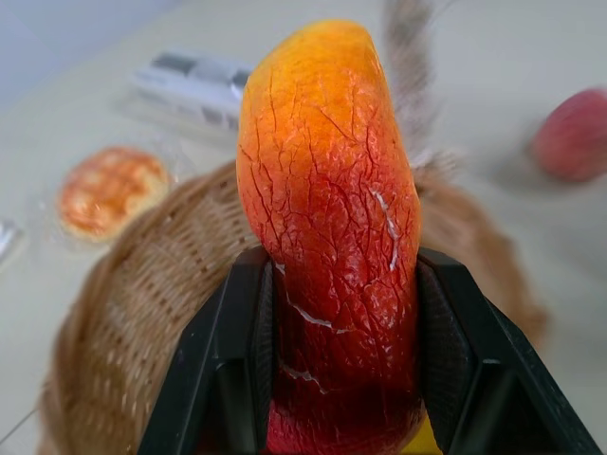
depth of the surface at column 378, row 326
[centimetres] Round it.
Around 8 centimetres
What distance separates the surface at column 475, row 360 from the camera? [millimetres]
Around 61 millimetres
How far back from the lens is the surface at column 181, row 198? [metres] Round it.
Around 0.21 metres
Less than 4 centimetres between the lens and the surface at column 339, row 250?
No
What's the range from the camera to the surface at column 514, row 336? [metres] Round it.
Around 0.06 metres
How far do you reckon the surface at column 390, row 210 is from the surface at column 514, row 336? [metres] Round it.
Around 0.03 metres
